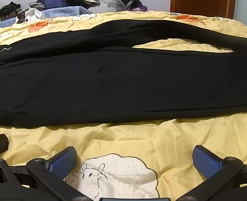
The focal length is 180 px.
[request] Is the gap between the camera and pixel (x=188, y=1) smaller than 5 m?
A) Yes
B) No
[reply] A
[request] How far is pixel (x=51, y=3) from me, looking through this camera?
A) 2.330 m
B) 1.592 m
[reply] B
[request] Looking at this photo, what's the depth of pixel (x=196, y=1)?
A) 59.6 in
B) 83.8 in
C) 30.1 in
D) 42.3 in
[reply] B
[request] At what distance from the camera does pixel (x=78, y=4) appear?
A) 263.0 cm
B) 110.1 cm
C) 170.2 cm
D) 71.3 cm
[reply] C
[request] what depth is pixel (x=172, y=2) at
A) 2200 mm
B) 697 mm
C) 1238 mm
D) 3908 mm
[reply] A
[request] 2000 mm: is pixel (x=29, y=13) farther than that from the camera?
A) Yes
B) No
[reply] B
